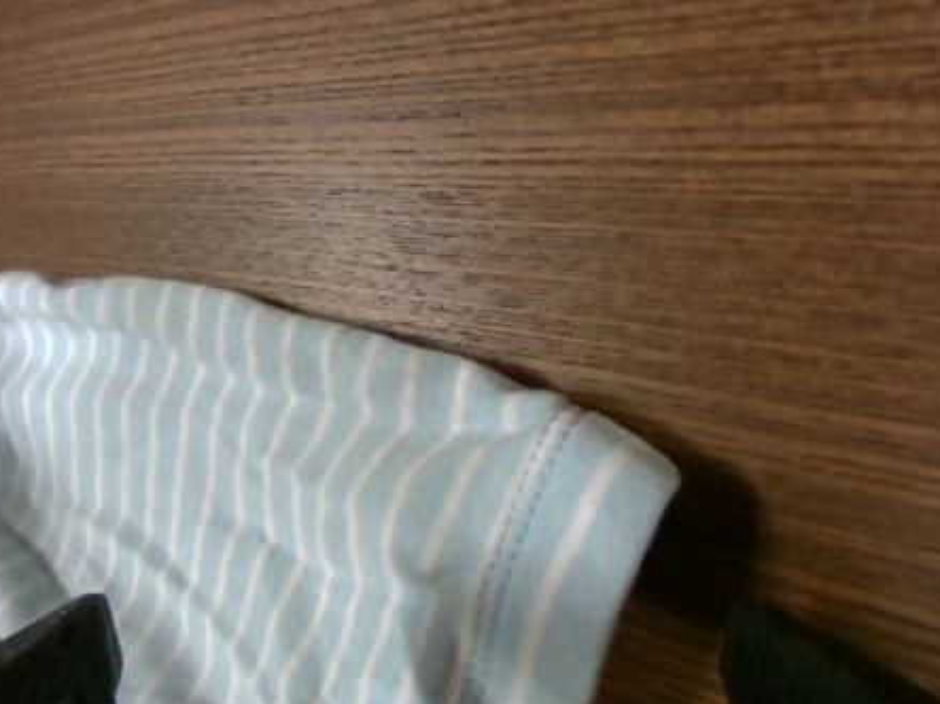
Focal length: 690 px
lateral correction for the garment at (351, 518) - Left.
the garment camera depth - 13.6 cm.
